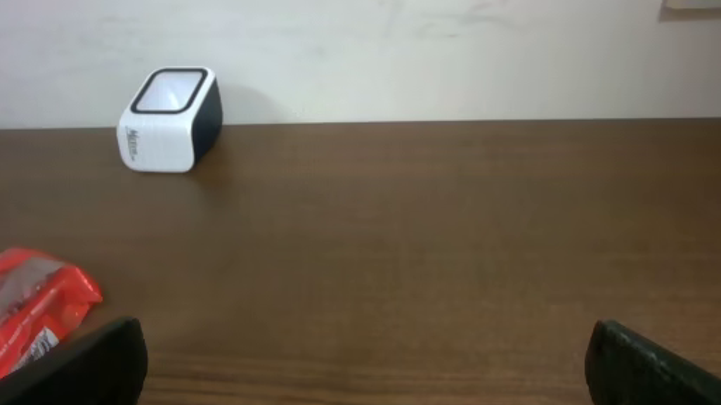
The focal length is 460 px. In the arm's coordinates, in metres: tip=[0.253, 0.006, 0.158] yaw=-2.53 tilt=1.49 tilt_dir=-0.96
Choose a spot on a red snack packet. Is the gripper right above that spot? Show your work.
Red snack packet: pixel (0, 314)
Spot straight below the gripper: below the image
Gap right in the image ~ -0.236 m
Gap up in the image ~ 0.140 m
Image right, in the arm's axes = (cos(yaw), sin(yaw)) = (cos(-2.53), sin(-2.53)) = (-0.819, -0.574)
Image up, in the arm's axes = (-sin(yaw), cos(yaw)) = (0.574, -0.819)
Move = gap right * image right + gap up * image up = -0.236 * (-0.819, -0.574) + 0.140 * (0.574, -0.819) = (0.274, 0.021) m
New position = tip + move = (0.253, 0.006) + (0.274, 0.021) = (0.527, 0.027) m
Length of the move = sqrt(0.274**2 + 0.021**2) = 0.275 m
Lined up (within 0.02 m)? 0.275 >= 0.02, so no
